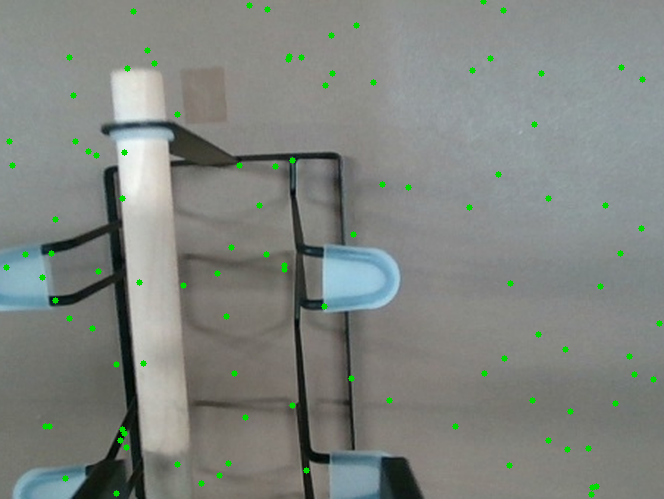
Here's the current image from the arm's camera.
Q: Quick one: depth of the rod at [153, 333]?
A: 5.6 inches.
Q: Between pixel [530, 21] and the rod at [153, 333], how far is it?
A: 10.8 inches.
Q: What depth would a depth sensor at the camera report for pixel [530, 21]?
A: 12.6 inches.
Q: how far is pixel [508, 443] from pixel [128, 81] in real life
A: 11.9 inches.
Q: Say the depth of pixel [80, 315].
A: 12.7 inches.
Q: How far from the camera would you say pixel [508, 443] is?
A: 13.6 inches.
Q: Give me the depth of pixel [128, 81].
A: 5.4 inches.
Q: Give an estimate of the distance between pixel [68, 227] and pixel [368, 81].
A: 7.4 inches.
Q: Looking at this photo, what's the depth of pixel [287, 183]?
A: 12.7 inches.
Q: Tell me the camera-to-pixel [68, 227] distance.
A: 12.5 inches.
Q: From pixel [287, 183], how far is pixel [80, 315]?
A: 5.7 inches.
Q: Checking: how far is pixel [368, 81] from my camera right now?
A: 12.5 inches.
